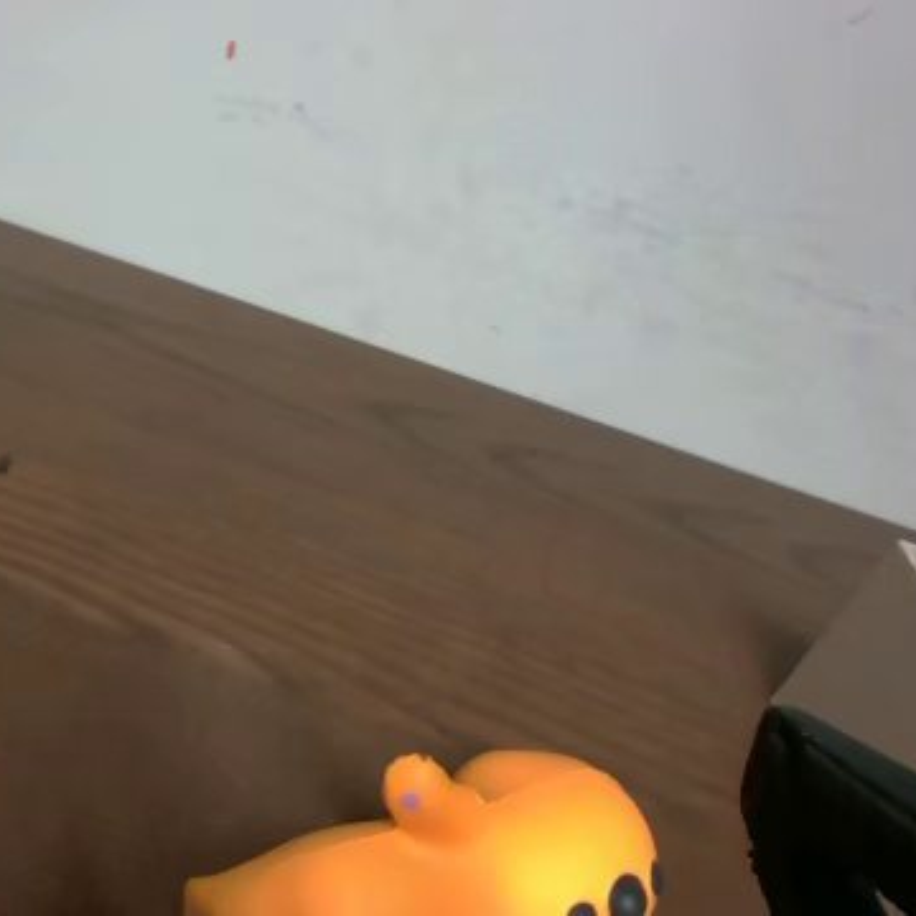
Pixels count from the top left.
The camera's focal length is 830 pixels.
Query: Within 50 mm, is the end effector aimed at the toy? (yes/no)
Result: No
